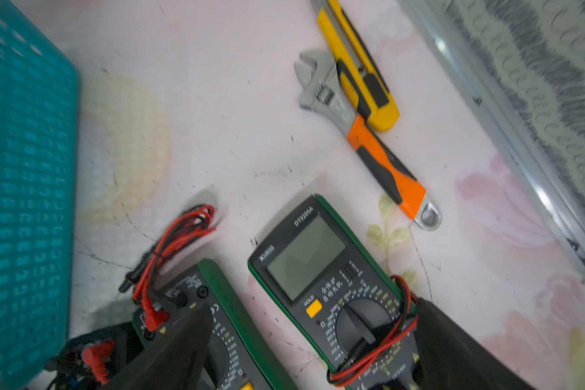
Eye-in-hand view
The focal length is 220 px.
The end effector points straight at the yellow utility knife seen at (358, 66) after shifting 4.5cm to the right and 9.3cm up.
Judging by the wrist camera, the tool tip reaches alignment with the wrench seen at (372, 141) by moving up.
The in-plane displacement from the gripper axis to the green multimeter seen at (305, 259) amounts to 0.5cm to the left and 4.8cm down.
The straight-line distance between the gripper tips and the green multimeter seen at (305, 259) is 9.7cm.
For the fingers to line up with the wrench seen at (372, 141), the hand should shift 5.6cm to the right.
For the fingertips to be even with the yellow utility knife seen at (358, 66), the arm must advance 17.5cm.
